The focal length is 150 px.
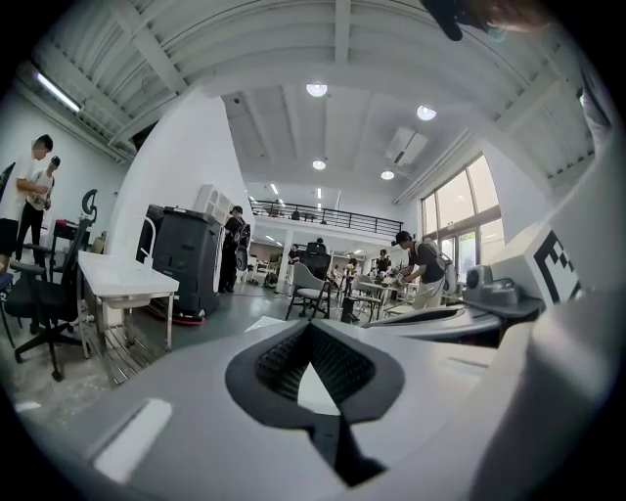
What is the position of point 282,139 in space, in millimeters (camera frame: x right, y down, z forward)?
(-1129, -4800, 5674)

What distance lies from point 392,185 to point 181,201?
7760 millimetres

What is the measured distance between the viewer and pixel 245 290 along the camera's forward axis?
2984mm

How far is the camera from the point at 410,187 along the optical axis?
5.038 m

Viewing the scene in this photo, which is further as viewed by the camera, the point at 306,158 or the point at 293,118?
the point at 306,158

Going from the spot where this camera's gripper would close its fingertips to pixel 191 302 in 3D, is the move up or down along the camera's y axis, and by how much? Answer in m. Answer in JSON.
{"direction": "down", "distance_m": 0.429}

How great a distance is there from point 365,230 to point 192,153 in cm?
644.2

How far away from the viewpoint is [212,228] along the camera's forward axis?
1.246 metres

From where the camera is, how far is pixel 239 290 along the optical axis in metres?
2.813

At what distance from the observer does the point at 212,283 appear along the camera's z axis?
1.364m

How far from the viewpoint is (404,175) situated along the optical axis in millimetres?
5036

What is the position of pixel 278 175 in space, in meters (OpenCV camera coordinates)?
(-1.452, -3.545, 6.826)

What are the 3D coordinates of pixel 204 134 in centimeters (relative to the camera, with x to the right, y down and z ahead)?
(-178.3, -195.9, 187.5)

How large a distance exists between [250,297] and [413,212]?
673.3 centimetres

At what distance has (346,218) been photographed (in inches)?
264.21

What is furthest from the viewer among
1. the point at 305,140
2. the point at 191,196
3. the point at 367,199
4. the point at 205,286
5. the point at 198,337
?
the point at 367,199

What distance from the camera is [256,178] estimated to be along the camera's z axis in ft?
22.942

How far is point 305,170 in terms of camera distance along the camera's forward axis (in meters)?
6.663

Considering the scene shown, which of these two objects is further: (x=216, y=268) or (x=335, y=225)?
(x=335, y=225)

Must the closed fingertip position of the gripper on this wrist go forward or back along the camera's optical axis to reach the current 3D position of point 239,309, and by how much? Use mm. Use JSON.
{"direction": "forward", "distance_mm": 1658}

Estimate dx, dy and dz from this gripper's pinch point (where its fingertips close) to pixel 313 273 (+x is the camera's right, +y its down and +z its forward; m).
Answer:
(0.081, 0.353, 2.120)

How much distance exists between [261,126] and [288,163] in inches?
85.57

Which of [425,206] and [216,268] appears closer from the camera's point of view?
[216,268]

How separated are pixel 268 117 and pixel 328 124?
2353 mm

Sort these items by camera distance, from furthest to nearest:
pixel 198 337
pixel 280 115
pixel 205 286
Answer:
pixel 280 115
pixel 205 286
pixel 198 337

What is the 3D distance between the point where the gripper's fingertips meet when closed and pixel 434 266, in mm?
2004

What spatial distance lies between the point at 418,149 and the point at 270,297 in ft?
20.286
